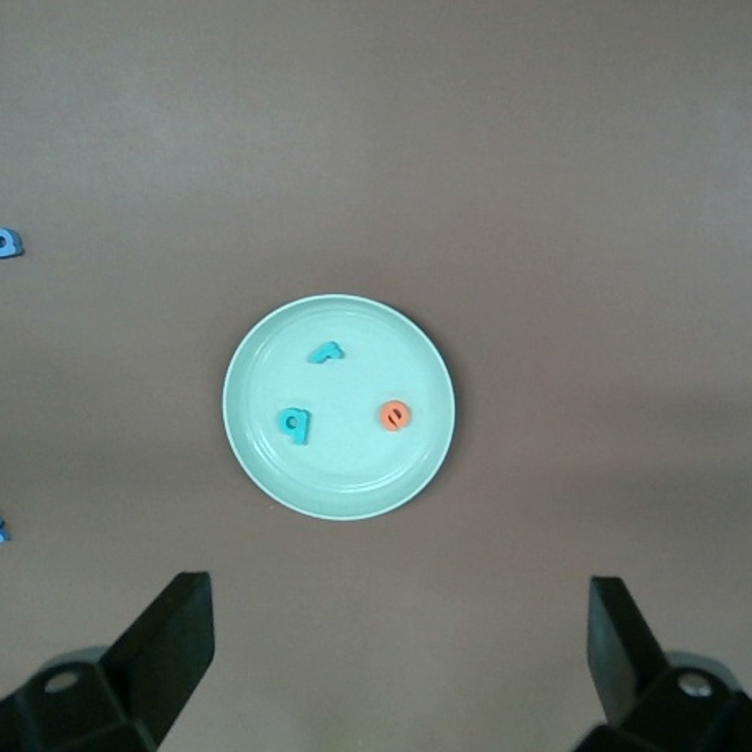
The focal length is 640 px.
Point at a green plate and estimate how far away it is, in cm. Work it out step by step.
Pixel: (253, 437)
Opposite edges: (222, 407), (455, 407)
Size in the image = 455 − 222 = 233 px
Actual size ≈ 19.9 cm
Distance = focal length × actual size / size in the image = 640 × 19.9 / 233 = 54.7 cm
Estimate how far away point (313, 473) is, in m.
0.58
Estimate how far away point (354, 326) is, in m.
0.55
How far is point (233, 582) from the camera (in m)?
0.61
